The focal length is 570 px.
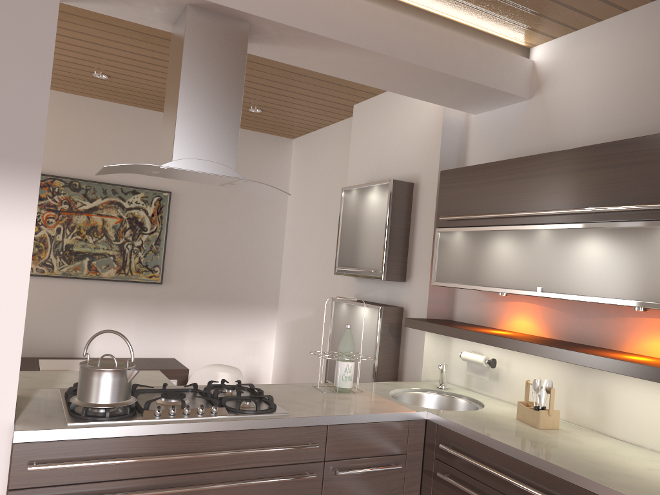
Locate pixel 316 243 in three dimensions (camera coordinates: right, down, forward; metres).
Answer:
(-0.11, -0.04, 4.84)

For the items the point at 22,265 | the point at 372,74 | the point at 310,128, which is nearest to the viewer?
the point at 22,265

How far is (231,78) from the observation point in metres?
2.23

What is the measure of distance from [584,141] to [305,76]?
1799 millimetres

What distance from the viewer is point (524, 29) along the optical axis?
2.72m

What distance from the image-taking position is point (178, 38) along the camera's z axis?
7.32 ft

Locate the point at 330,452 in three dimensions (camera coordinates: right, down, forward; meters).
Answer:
(0.00, 0.81, 2.27)

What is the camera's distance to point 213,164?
7.17ft

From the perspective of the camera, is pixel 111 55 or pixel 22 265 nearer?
pixel 22 265

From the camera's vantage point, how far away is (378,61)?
2558mm

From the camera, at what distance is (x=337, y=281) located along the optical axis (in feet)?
14.6

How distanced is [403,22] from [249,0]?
2.34 ft

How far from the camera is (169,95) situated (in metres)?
2.28

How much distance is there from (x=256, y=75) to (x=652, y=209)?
8.43 feet

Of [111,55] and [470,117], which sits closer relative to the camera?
[470,117]

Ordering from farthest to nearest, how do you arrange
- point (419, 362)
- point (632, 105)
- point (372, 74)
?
point (419, 362), point (372, 74), point (632, 105)

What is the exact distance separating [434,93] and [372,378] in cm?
164

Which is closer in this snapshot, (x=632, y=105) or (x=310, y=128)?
(x=632, y=105)

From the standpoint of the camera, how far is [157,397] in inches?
84.0

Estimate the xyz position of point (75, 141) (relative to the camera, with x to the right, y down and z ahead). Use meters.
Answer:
(-2.05, -0.85, 4.59)

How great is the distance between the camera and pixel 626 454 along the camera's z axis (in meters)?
2.10

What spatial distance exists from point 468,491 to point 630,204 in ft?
4.00

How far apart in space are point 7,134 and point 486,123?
92.1 inches
